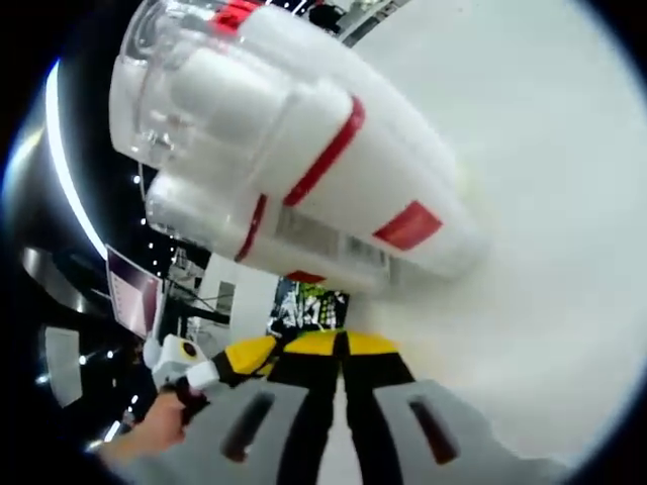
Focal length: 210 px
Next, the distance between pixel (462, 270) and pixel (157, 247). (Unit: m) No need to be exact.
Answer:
Around 5.53 m.
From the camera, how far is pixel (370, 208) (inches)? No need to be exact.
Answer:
Around 2 in.
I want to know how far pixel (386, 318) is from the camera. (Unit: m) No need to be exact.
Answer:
Around 0.11 m.
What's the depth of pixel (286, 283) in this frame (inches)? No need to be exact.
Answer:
Around 8 in.
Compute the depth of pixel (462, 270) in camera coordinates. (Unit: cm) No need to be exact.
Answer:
Around 8 cm.
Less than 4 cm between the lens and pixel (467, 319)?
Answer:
No.
